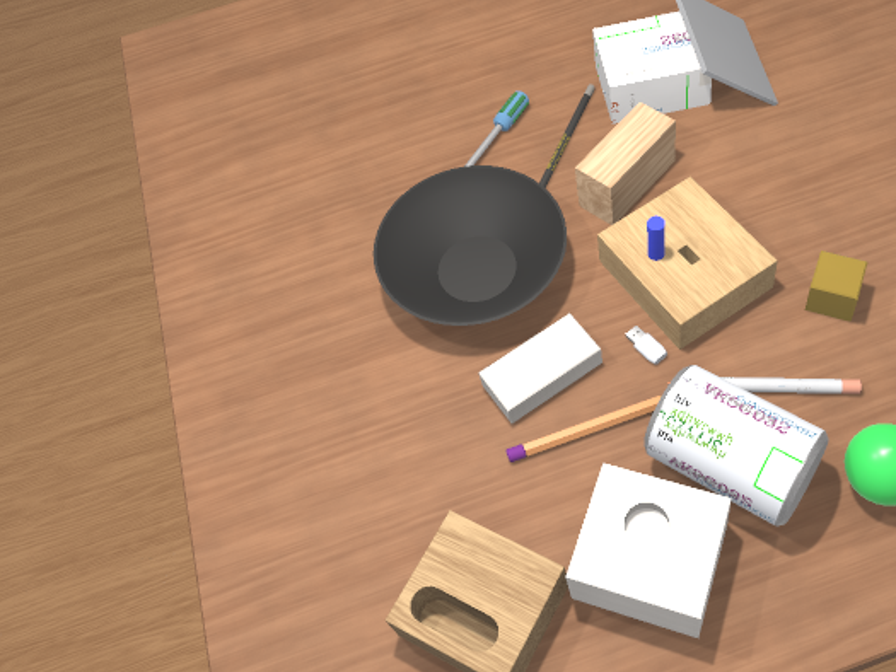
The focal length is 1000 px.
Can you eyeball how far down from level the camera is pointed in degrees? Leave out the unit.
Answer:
58
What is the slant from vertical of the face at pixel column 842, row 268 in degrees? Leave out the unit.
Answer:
90
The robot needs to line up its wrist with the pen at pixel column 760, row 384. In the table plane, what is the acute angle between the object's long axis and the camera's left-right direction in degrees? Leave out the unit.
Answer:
7
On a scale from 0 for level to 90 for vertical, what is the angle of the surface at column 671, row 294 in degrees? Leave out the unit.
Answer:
0
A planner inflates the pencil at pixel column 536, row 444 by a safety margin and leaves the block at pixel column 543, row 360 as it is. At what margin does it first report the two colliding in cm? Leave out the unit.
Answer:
2
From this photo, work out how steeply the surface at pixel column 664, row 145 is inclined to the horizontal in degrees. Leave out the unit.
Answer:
89
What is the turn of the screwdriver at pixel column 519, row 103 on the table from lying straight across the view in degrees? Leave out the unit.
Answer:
56
